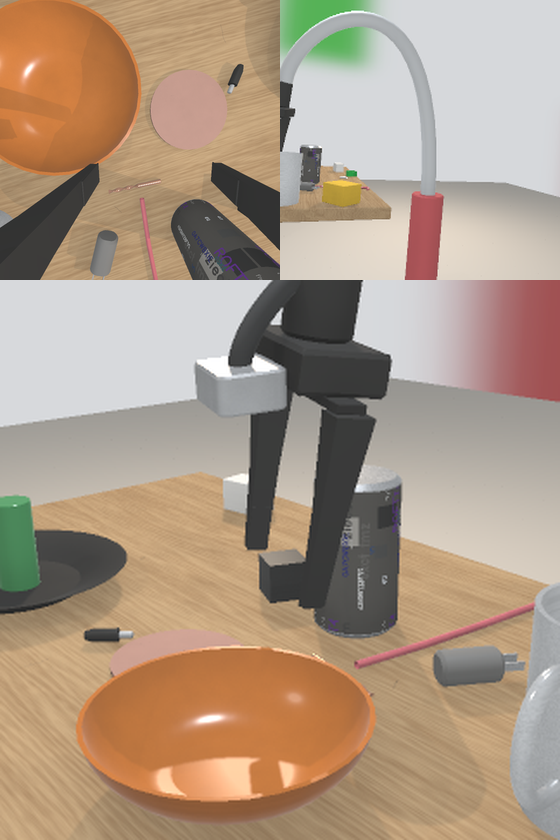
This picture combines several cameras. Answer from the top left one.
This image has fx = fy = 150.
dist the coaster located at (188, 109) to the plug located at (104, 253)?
198 millimeters

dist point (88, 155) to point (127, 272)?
168 millimeters

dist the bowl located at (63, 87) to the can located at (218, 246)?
220 millimeters

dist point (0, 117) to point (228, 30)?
285 millimeters

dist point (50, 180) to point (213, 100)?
228 millimeters

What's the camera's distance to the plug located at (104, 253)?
178 millimeters

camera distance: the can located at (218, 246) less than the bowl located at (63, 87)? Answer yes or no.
yes

